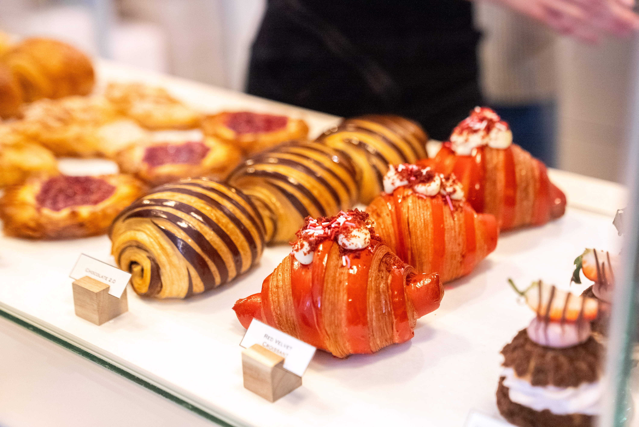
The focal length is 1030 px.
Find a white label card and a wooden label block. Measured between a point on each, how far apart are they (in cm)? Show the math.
White label card: at (280, 346), depth ~ 66.8 cm
Wooden label block: at (267, 373), depth ~ 65.8 cm
Gap across the image ~ 1.8 cm
Depth gap = 66.8 - 65.8 = 1.0 cm
Distance = sqrt(gap across the image**2 + depth gap**2) = sqrt(1.8**2 + 1.0**2) = 2.1 cm
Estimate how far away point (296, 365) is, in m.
0.661
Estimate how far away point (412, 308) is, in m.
0.705
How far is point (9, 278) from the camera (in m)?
0.839
